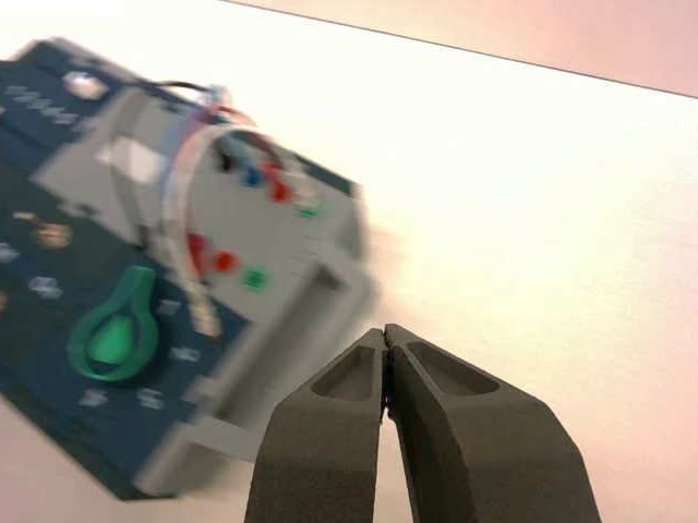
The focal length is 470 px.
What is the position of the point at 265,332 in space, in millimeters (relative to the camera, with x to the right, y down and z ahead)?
(-47, 41, 265)

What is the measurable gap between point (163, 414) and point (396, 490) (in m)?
0.168

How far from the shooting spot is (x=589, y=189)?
1.242ft

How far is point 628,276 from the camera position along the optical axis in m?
0.346

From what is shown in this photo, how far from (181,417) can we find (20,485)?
0.177 metres

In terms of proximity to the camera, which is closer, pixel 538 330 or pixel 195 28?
pixel 538 330

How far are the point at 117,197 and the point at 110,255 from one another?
0.043 m

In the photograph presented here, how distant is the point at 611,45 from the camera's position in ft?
1.403

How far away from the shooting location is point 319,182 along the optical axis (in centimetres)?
30.4

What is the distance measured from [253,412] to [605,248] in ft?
0.942

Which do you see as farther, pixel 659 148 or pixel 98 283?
pixel 659 148

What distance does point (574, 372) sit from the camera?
32.2 cm

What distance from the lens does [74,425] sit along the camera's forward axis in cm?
25.2

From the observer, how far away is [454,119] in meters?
0.410

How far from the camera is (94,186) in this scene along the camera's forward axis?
0.316m

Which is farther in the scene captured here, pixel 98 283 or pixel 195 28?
pixel 195 28

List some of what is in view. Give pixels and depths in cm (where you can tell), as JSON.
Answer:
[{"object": "wires", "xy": [193, 163]}, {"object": "green knob", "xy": [117, 332], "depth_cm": 25.2}]

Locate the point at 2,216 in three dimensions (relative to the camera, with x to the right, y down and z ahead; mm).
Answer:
(-232, -30, 311)
